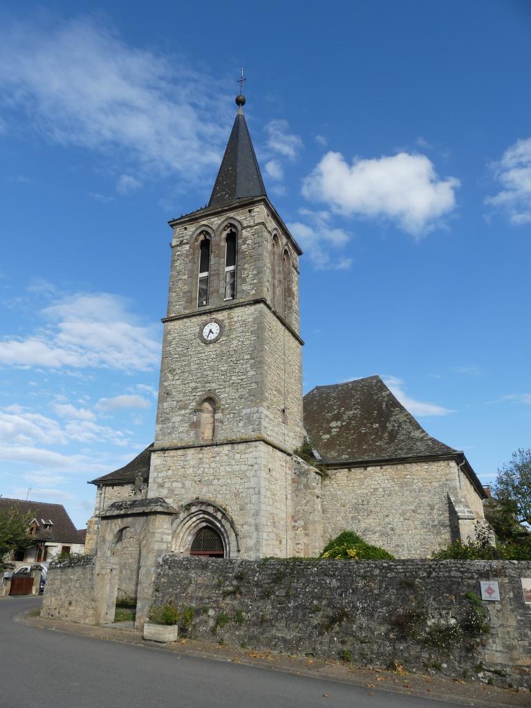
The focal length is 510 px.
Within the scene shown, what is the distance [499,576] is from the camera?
7902 millimetres

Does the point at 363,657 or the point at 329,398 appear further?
the point at 329,398

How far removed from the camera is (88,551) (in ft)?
64.3

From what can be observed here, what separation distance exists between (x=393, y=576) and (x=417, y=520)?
7153mm

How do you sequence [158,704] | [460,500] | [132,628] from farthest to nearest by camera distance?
[460,500], [132,628], [158,704]

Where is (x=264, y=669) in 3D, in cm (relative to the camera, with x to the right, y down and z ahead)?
(-2, 525, 848)

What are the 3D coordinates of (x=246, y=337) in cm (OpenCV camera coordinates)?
(-60, -54, 1622)

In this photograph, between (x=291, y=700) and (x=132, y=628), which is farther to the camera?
(x=132, y=628)

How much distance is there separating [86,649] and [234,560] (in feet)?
10.3

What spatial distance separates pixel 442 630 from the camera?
26.3 ft

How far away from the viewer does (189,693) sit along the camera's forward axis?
22.0 ft

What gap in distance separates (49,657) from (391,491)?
10.6m

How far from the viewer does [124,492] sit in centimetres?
1930

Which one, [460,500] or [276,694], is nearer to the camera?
[276,694]

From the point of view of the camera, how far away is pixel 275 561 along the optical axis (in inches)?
396

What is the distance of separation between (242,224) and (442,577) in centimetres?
1330

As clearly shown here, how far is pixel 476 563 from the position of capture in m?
8.16

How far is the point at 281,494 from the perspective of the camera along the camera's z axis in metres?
15.4

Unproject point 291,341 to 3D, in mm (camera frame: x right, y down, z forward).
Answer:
(945, -441, 18609)

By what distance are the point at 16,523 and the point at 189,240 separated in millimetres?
19853

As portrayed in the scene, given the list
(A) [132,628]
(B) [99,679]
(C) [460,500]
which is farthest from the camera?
(C) [460,500]

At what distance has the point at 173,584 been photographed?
11258mm

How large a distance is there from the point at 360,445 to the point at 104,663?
10882mm
